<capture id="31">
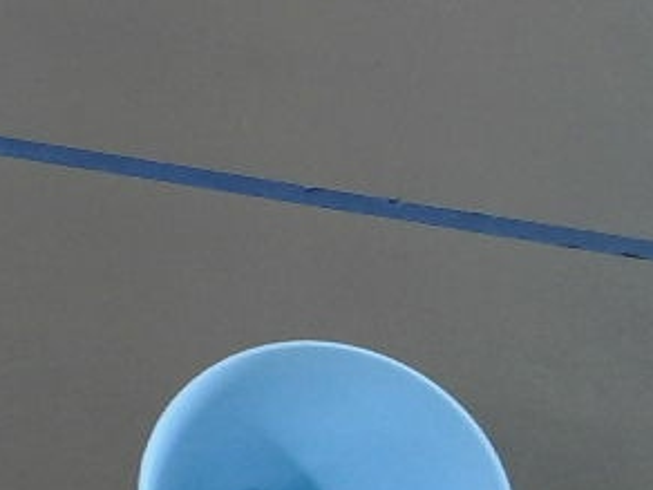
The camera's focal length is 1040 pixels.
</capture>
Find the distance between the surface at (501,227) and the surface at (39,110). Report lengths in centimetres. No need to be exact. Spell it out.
eighteen centimetres

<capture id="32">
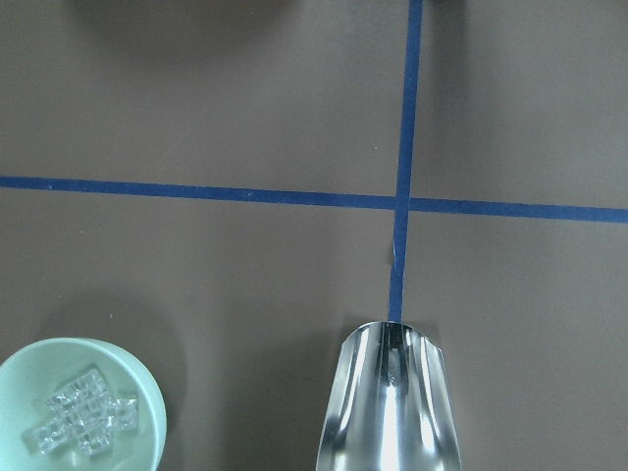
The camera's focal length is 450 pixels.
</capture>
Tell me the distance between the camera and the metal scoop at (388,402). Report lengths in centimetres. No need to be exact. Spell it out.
thirty-two centimetres

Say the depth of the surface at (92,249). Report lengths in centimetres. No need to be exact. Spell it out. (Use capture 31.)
thirty-five centimetres

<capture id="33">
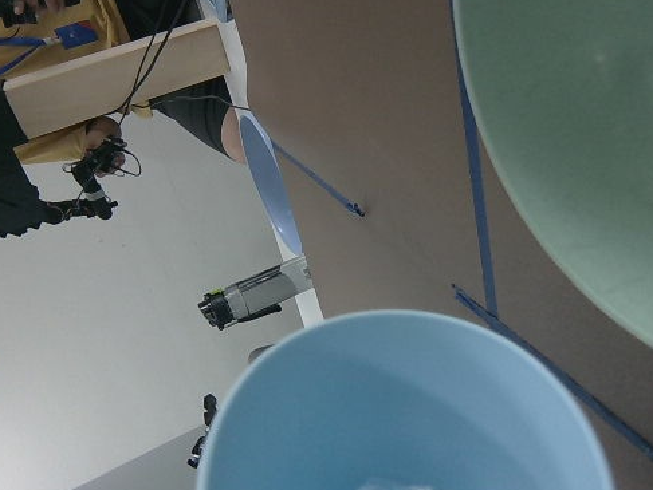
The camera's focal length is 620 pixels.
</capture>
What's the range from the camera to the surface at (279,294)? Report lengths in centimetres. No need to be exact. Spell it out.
one hundred eighteen centimetres

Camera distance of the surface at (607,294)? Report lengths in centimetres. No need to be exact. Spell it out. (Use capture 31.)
thirty-eight centimetres

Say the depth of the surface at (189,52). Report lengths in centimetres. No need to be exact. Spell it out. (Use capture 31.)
forty-three centimetres

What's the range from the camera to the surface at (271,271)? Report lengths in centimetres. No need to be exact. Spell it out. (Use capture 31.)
thirty-six centimetres

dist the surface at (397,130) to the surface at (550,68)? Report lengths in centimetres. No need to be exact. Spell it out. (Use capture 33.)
twenty centimetres

